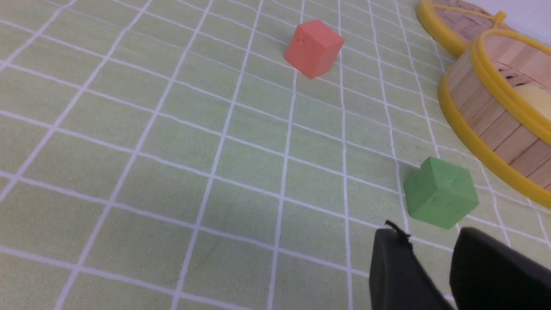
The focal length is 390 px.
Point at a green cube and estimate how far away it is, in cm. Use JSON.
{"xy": [441, 197], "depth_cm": 27.6}
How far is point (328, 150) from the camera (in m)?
0.307
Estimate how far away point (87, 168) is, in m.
0.220
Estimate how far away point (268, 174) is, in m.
0.268
